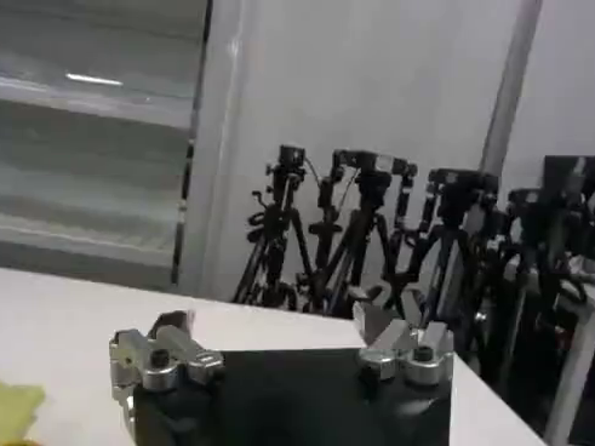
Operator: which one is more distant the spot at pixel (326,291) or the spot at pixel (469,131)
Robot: spot at pixel (469,131)
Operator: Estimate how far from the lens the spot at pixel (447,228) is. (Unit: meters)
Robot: 1.26
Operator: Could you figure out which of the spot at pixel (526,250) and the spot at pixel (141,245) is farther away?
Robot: spot at pixel (526,250)
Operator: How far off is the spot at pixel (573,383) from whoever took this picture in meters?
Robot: 1.21
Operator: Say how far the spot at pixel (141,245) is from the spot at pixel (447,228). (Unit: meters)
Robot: 0.90
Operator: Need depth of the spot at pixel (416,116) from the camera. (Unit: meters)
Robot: 1.62
